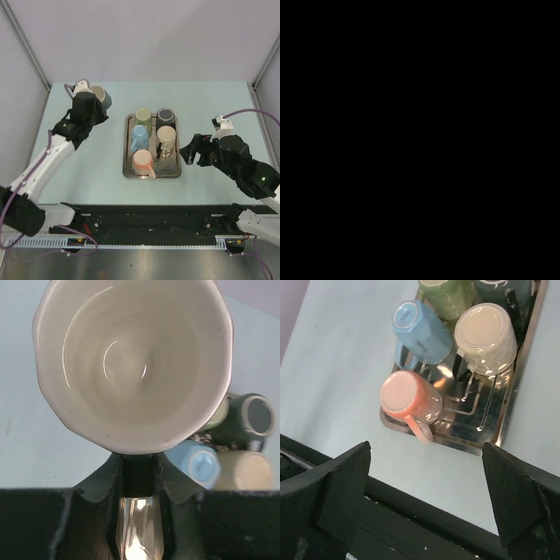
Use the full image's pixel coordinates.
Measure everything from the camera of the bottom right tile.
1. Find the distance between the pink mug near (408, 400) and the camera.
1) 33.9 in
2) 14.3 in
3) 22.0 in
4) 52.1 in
2)
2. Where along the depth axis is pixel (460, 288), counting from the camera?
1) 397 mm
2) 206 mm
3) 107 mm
1)
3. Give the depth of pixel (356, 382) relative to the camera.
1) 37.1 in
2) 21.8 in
2)
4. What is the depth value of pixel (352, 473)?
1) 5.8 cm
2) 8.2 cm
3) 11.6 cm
3)
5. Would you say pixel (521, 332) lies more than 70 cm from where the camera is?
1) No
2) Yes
1)
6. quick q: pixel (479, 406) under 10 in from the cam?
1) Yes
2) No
2)
